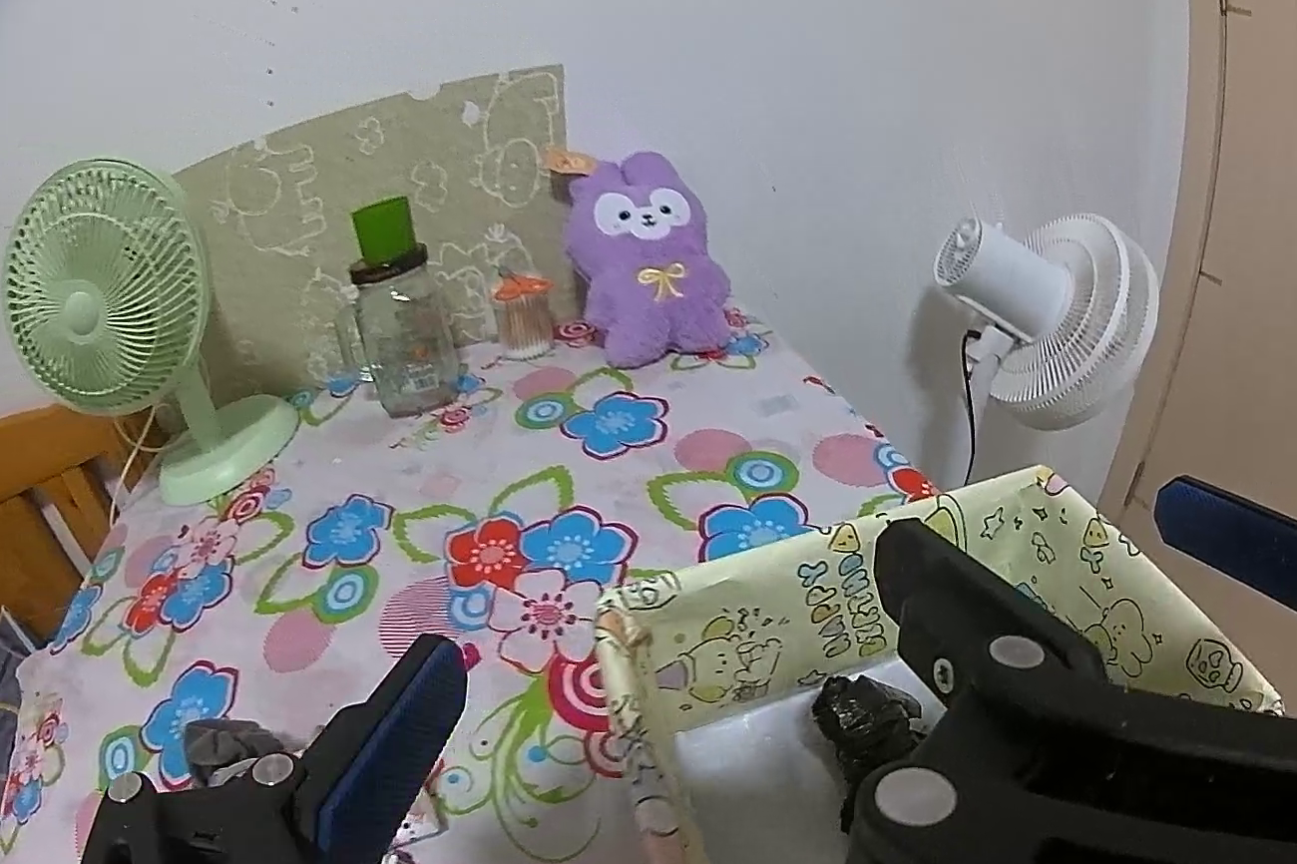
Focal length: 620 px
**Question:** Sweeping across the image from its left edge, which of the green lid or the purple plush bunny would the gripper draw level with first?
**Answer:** The green lid.

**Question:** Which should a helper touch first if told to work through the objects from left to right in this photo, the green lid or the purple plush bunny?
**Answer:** The green lid.

